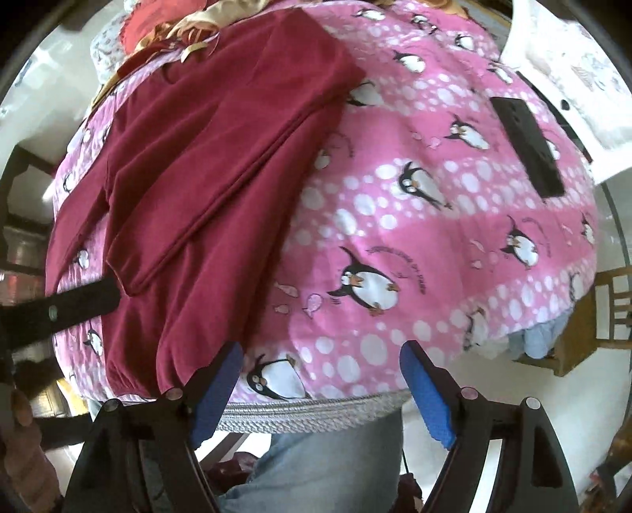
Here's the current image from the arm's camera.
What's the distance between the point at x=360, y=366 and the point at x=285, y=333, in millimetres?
The distance is about 67 mm.

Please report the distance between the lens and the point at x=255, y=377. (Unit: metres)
0.199 m from the camera.

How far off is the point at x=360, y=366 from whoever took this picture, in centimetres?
I'd estimate 17.6 cm.

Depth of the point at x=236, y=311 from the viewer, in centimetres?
The point at x=236, y=311 sits about 18.7 cm away.

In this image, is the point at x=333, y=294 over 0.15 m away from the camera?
yes

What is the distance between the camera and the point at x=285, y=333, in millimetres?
199 mm from the camera.

